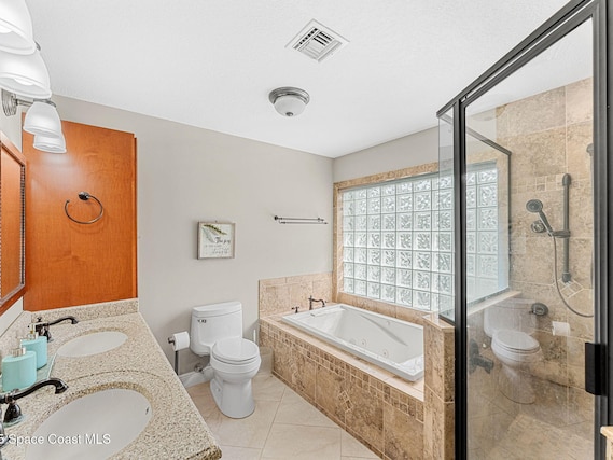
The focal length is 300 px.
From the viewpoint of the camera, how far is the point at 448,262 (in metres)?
1.77

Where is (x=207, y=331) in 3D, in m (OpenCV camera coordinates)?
(-0.91, 0.93, 2.74)

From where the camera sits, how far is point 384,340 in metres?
3.11

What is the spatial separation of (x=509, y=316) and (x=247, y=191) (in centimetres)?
254

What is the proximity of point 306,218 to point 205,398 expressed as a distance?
2132mm

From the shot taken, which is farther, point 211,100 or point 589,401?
point 211,100

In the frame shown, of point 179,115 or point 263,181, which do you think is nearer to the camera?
point 179,115

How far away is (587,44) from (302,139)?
2519mm

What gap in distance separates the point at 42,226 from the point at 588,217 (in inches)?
107

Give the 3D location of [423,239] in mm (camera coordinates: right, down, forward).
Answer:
(1226, 101, 3096)

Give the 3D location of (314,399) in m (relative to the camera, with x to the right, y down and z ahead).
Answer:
(0.06, 1.41, 2.48)

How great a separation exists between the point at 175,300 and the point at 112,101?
1.71 metres

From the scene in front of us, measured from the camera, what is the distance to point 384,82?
6.60 ft

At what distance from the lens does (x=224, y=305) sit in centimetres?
290

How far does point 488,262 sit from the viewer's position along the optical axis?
1428 mm

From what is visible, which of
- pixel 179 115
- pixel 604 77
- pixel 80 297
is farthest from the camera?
pixel 179 115

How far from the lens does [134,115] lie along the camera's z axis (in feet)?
8.31

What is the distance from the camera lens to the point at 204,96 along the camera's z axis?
2.24 meters

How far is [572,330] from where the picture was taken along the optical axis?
1036 mm

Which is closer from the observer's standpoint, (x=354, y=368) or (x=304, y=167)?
(x=354, y=368)

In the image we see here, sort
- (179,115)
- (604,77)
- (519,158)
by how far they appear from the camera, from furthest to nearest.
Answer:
(179,115)
(519,158)
(604,77)

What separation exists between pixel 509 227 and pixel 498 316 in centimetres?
42

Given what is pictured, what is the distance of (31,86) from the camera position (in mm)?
938
